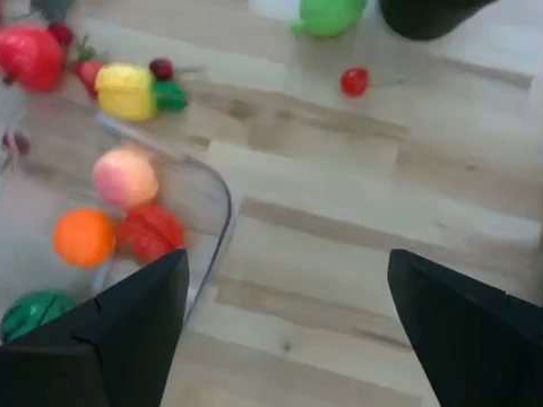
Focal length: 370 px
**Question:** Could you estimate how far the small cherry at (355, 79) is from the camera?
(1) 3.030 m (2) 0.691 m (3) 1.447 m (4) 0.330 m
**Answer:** (4)

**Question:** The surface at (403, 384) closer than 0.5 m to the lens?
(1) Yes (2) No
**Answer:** (1)

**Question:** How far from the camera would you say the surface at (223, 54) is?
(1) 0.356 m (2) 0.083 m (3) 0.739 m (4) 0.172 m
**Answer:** (1)

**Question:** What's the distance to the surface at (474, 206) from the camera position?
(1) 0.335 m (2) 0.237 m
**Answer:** (1)

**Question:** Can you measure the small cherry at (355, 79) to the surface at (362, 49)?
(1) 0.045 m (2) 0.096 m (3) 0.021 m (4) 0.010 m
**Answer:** (1)

